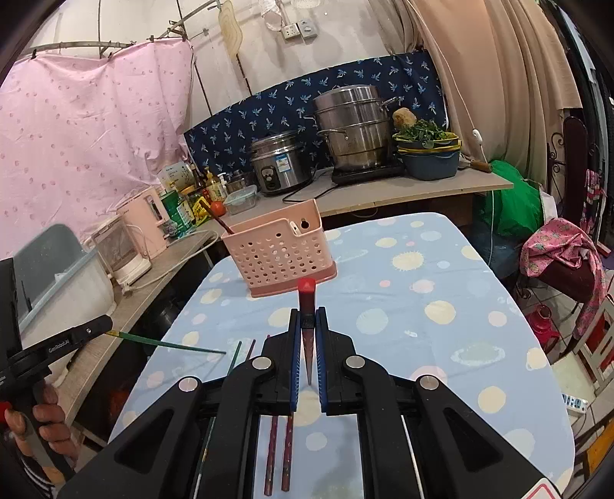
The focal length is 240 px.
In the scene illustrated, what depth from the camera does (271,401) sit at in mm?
62

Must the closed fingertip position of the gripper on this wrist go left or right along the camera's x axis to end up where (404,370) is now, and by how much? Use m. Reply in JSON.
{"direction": "right", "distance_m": 0.116}

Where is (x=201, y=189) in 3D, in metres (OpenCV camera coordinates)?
(-0.555, -0.354, 1.107)

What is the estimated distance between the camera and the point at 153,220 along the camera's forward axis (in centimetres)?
76.1

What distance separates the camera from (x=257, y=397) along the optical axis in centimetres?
6.4

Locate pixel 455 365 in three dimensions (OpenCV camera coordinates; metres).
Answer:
(0.176, 0.129, 0.225)

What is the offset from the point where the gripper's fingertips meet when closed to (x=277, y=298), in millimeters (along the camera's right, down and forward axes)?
(-62, 44, 334)

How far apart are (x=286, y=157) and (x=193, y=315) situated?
0.72 metres

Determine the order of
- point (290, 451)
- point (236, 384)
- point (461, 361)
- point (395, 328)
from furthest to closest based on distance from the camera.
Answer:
point (395, 328), point (461, 361), point (290, 451), point (236, 384)

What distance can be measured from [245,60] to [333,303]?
1.41 meters

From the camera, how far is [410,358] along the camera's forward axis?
10.23 inches

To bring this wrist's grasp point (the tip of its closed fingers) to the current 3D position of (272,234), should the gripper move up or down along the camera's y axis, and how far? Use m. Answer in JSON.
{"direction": "up", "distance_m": 0.077}

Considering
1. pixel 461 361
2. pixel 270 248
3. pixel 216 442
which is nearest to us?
pixel 216 442

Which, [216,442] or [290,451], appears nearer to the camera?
[216,442]

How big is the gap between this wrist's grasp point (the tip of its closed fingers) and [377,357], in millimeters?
198

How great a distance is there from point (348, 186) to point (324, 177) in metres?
0.26

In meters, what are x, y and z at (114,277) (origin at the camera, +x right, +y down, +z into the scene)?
(-0.680, 0.068, 0.628)

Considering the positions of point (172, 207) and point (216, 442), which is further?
point (172, 207)

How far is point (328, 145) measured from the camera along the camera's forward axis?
0.83 metres

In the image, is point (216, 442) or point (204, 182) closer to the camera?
point (216, 442)

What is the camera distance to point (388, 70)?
850 millimetres

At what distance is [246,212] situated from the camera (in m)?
0.95

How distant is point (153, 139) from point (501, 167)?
1.69 m

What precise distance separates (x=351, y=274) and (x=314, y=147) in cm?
94.1

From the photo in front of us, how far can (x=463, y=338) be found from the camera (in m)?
0.25

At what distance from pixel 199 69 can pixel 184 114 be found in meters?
0.33

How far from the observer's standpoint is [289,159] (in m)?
0.94
